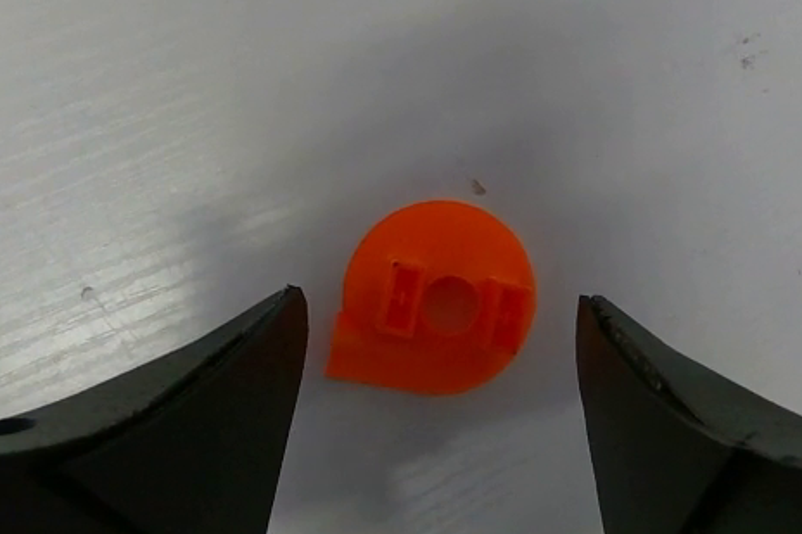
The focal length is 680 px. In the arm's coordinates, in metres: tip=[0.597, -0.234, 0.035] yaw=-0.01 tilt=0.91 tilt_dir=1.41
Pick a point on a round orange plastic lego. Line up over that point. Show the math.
Round orange plastic lego: pixel (439, 299)
Where the gripper would land: (434, 302)
Offset right in the picture ≈ 0.001 m
Offset up in the picture ≈ 0.001 m
Picture right, in the arm's axes = (cos(yaw), sin(yaw)) = (cos(-0.01), sin(-0.01)) = (1.000, -0.010)
Picture up, in the arm's axes = (-sin(yaw), cos(yaw)) = (0.010, 1.000)
Move = offset right × picture right + offset up × picture up = 0.001 × (1.000, -0.010) + 0.001 × (0.010, 1.000) = (0.001, 0.001) m
New position = tip + move = (0.597, -0.234) + (0.001, 0.001) = (0.598, -0.233) m
Distance to move = √(0.001² + 0.001²) = 0.001 m
Already lined up (within 0.02 m)? 0.001 < 0.02, so yes
